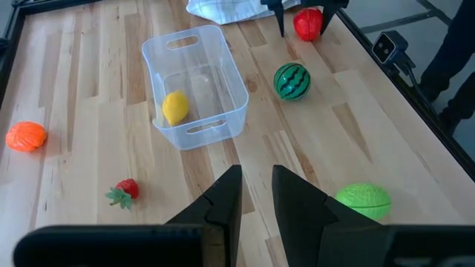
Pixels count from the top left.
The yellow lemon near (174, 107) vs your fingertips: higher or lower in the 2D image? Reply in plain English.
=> The yellow lemon near (174, 107) is higher in the 2D image.
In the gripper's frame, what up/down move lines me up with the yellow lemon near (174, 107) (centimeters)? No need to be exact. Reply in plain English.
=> For the arm to point straight at the yellow lemon near (174, 107), its up/down shift in the end effector's frame is 3 centimeters down.
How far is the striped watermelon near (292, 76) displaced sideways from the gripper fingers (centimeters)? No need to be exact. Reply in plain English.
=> The off-center distance of the striped watermelon near (292, 76) from the gripper centerline is 8 centimeters right.
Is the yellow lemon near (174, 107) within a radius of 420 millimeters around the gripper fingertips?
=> Yes.
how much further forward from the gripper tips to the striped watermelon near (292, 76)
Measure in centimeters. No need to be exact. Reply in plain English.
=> The gripper's remaining advance to be level with the striped watermelon near (292, 76) is 31 centimeters.
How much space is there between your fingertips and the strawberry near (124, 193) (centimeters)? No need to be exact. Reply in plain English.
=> The strawberry near (124, 193) sits 29 centimeters from the gripper's fingertips.
